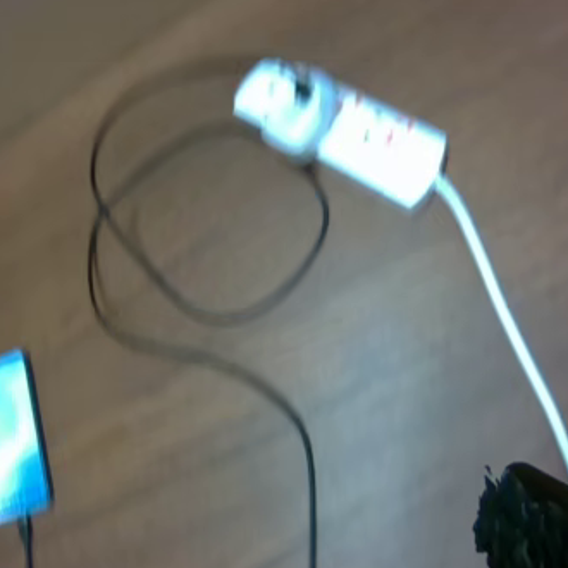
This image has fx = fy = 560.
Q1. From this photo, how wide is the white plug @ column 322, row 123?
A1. ~7.2 cm

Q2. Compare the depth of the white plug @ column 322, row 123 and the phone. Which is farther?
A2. the phone

